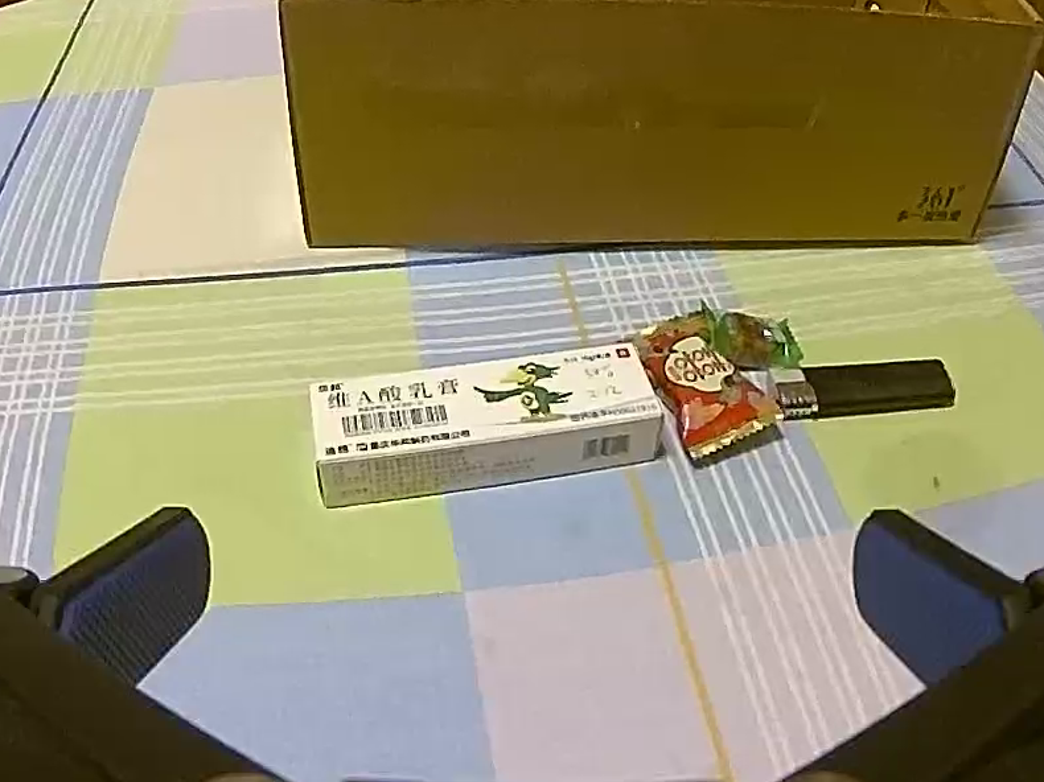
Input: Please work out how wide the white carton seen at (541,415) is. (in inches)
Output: roughly 1.8 in
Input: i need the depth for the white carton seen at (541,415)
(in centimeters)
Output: 35.2 cm or so.
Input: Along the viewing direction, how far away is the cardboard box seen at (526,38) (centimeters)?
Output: 38.2 cm.
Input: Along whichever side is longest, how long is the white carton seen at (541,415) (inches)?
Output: It's 4.9 in long.
